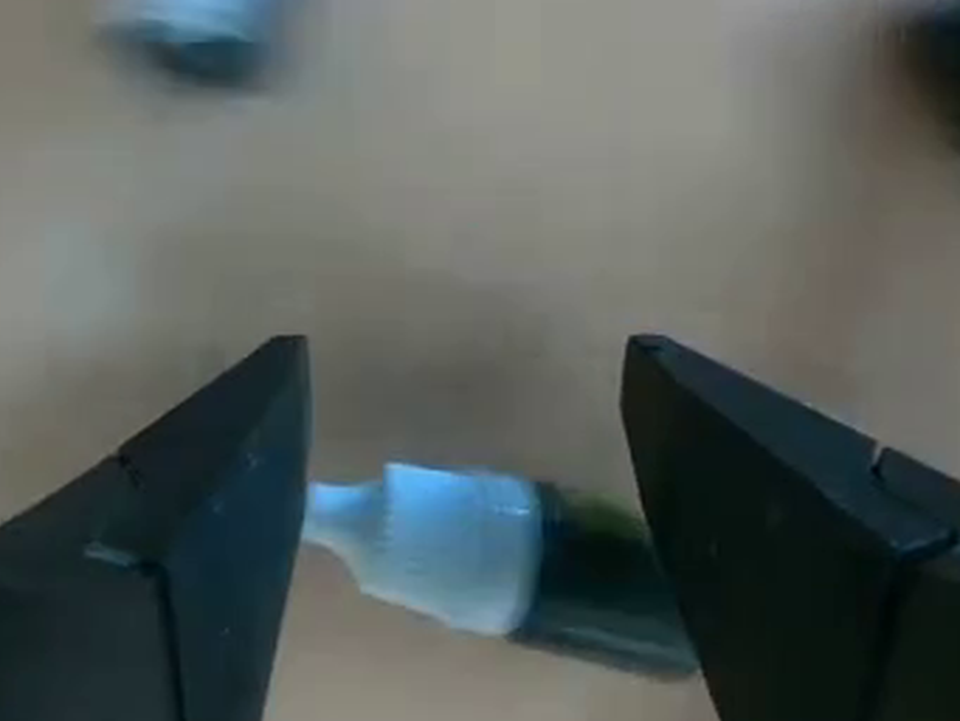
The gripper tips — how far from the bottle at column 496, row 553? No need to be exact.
~0.02m
